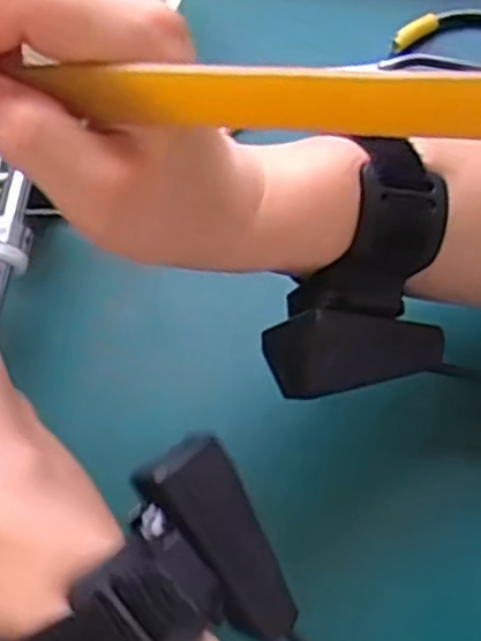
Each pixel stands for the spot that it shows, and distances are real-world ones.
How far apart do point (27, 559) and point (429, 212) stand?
0.584ft

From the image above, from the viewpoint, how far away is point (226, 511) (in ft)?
0.879

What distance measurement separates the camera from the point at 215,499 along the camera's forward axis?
26.6 centimetres

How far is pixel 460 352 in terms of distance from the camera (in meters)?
0.372

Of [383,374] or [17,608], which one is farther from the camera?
[383,374]

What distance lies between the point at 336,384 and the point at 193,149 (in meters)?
0.116

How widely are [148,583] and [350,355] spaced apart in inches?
4.89

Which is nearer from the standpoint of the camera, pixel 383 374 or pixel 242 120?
pixel 242 120

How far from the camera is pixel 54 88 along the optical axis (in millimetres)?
215

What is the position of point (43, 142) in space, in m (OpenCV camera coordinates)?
(-0.052, -0.046, 0.209)

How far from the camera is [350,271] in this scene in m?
0.298

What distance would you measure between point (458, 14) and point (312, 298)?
0.258 metres

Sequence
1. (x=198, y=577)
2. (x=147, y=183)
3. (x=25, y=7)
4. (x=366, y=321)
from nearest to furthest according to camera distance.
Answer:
(x=25, y=7) < (x=147, y=183) < (x=198, y=577) < (x=366, y=321)

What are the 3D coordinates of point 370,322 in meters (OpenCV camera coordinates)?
(0.049, 0.001, 0.307)

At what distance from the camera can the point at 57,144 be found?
210 mm

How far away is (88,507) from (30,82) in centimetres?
11.9

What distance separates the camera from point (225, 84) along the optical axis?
0.654 ft

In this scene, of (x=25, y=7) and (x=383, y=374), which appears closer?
(x=25, y=7)

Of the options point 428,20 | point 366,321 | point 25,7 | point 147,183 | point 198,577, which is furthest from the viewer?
point 428,20

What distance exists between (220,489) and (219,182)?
10.2 cm

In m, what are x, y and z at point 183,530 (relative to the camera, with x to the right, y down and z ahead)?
(-0.018, 0.068, 0.253)

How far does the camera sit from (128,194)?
219mm

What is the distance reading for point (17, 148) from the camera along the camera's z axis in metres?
0.210
